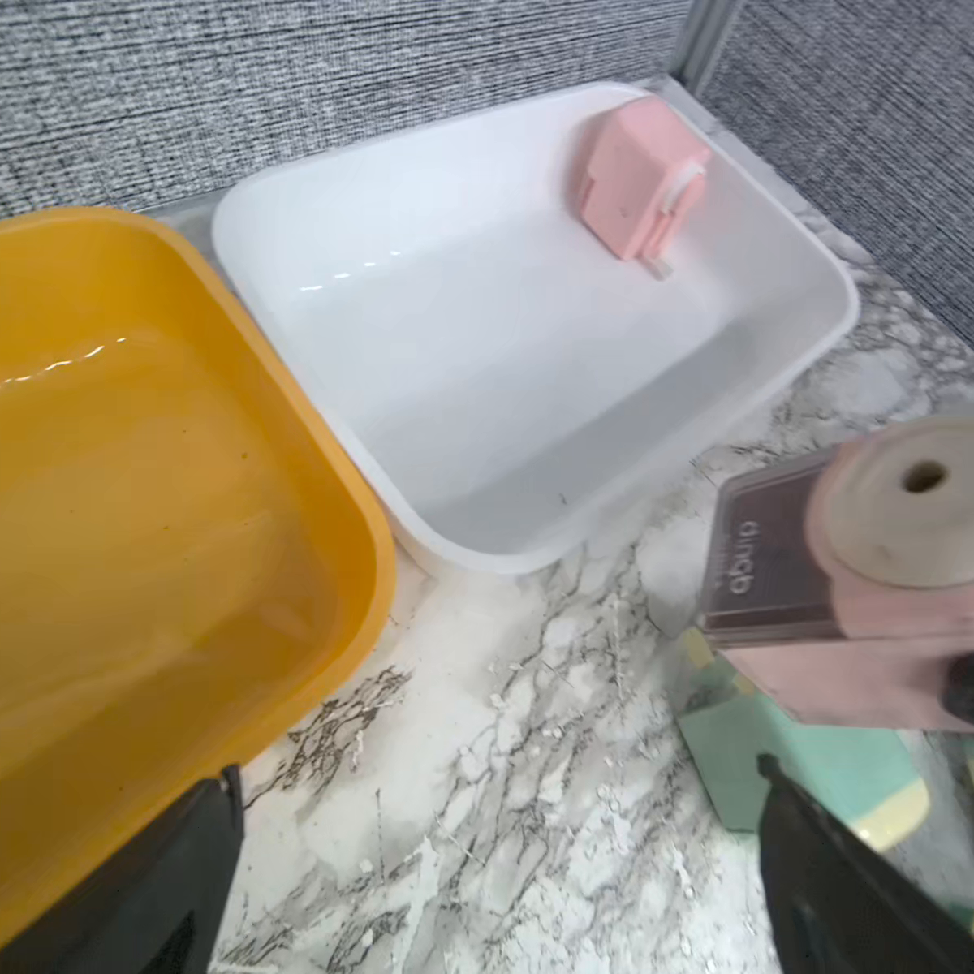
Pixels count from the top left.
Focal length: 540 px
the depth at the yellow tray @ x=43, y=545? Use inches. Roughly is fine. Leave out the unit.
10
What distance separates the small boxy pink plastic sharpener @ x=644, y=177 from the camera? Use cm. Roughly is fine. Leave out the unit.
36
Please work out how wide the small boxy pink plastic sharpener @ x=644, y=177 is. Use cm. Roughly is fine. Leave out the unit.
8
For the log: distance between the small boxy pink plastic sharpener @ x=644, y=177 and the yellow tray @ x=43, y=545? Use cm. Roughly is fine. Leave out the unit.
40
